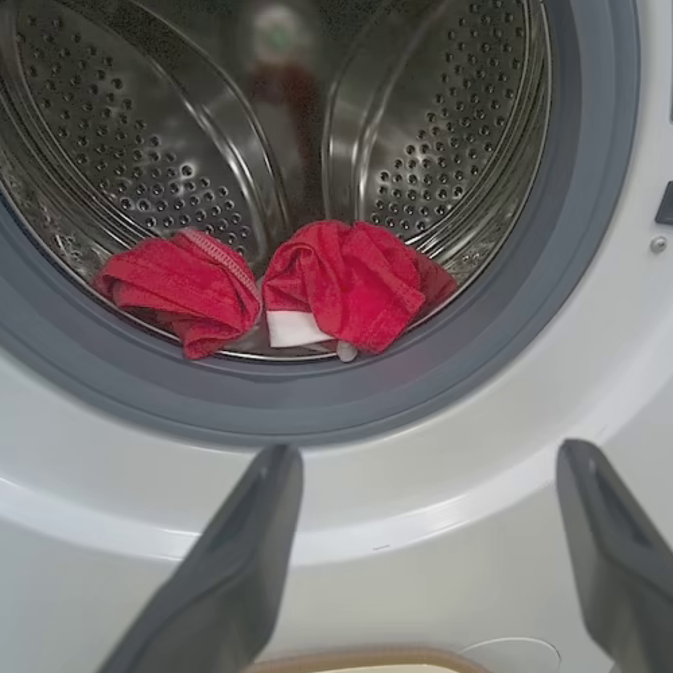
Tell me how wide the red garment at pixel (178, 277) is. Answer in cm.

8.2

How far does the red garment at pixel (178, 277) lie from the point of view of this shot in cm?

39.7

